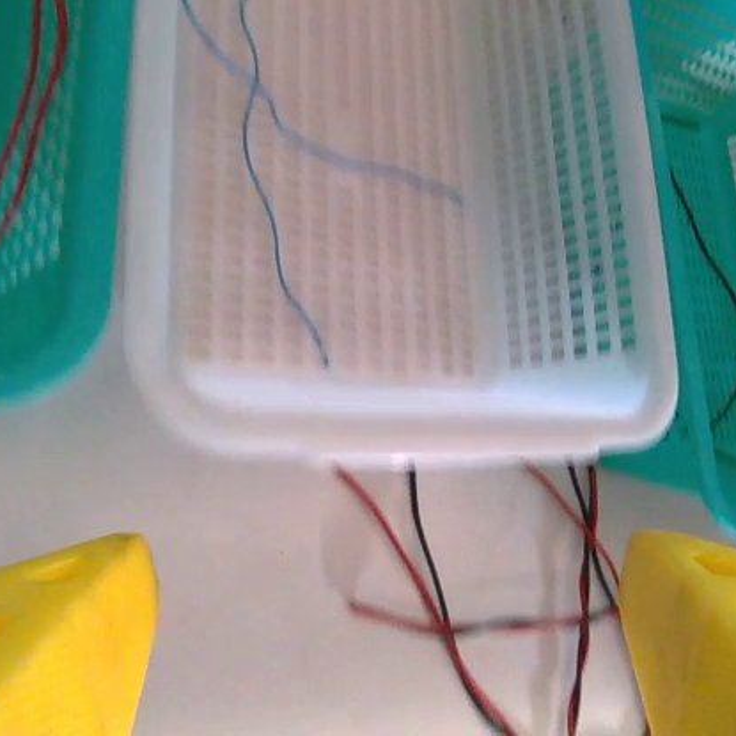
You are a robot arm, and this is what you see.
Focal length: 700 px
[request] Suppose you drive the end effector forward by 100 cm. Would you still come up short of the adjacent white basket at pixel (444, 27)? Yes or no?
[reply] No
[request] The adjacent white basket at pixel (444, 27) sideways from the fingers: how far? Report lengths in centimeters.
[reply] Right by 4 cm
